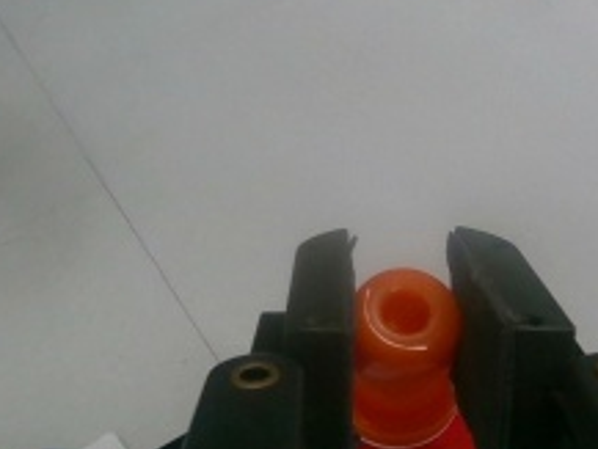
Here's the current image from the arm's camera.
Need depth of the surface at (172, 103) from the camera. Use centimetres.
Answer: About 27.3 cm
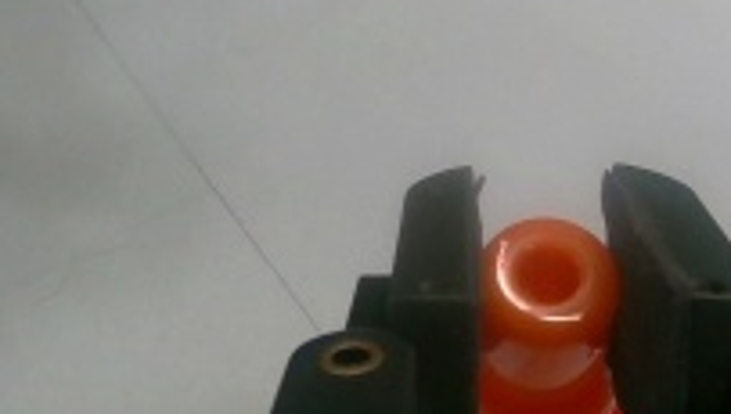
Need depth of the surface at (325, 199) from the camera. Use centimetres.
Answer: About 27.9 cm
